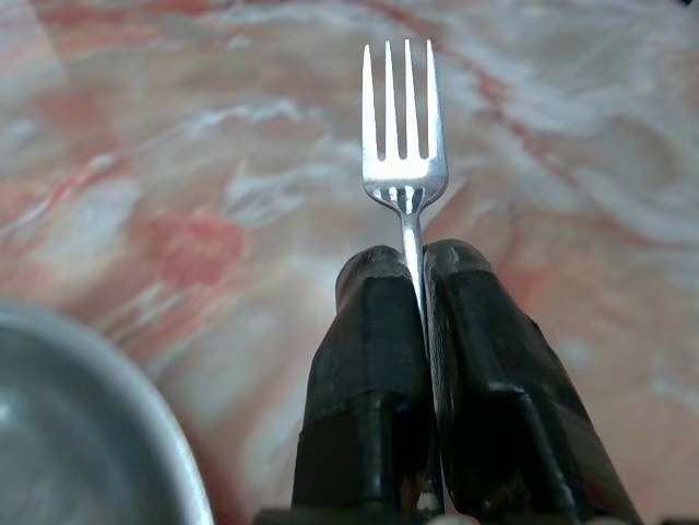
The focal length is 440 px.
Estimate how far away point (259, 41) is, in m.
0.310
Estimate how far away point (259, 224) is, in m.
0.189
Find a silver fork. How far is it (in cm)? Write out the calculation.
Position in the image: (406, 185)
Opposite edges: (364, 184), (446, 184)
Size in pixels = 446 - 364 = 82 px
Real size ≈ 2.3 cm
Depth = focal length · real size / size in pixels = 440 · 2.3 / 82 = 12.3 cm
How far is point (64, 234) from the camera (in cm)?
18.6
